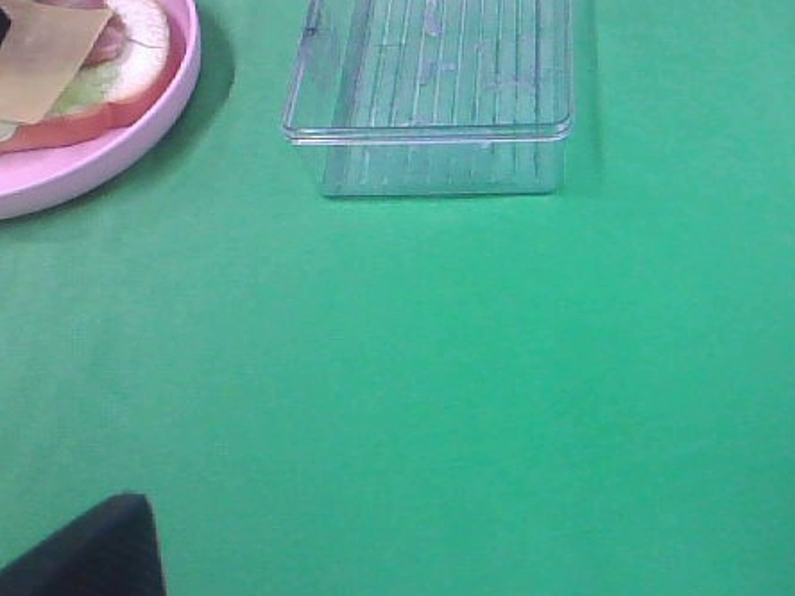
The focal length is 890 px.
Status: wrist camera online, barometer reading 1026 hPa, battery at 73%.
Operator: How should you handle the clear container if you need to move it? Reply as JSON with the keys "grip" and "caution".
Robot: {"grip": "pinch one side wall at the rim with light force", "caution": "thin rigid plastic may crack if squeezed hard, and its clear edges can be hard to see"}
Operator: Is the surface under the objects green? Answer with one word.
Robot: Yes
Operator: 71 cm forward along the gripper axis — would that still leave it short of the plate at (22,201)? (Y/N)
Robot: N
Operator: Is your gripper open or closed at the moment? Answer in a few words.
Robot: It looks open.
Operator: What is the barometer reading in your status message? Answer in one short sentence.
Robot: The barometer reads 1026 hPa.
